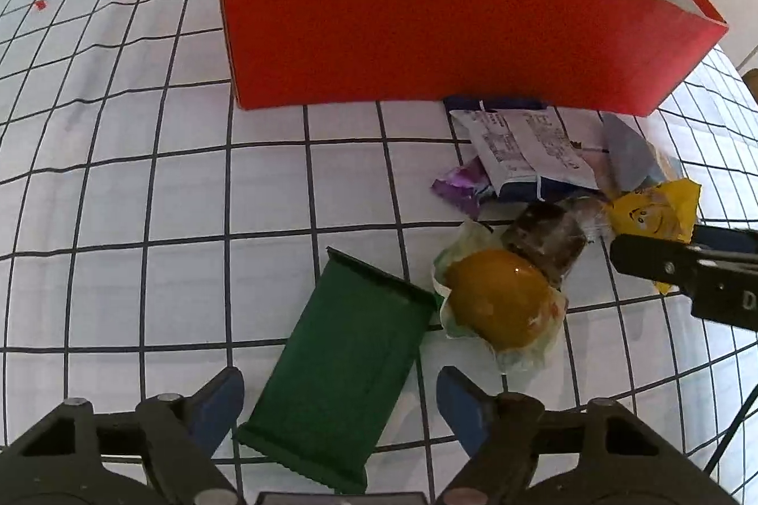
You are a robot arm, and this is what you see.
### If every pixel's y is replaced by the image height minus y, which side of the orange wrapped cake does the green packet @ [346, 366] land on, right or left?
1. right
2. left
2

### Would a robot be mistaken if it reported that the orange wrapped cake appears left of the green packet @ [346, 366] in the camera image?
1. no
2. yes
2

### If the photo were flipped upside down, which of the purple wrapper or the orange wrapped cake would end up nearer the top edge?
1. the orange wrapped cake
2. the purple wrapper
1

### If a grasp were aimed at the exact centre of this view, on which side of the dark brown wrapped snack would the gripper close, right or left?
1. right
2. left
2

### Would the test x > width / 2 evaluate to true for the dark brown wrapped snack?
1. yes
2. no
1

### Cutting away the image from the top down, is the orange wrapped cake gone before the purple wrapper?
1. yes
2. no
2

